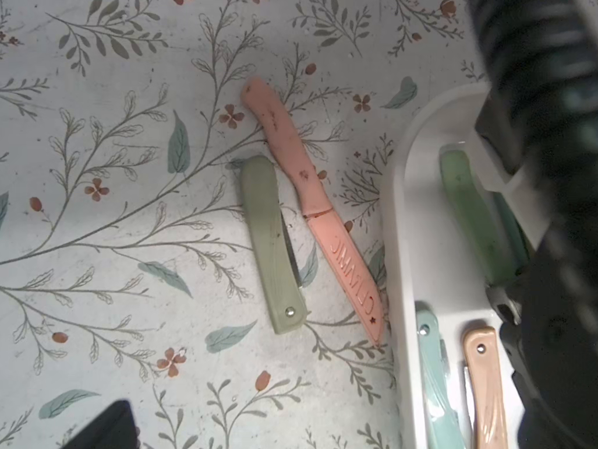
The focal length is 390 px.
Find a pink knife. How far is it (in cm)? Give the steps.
Pixel: (261, 99)
Edge pixels: (250, 78), (382, 327)
Apparent size = √((382 − 250)² + (327 − 78)²) = 282 px
Actual size ≈ 16.5 cm
Depth = focal length × actual size / apparent size = 390 × 16.5 / 282 = 22.8 cm
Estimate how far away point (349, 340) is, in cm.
24.6
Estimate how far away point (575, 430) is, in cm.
7.8
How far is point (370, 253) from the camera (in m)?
0.251
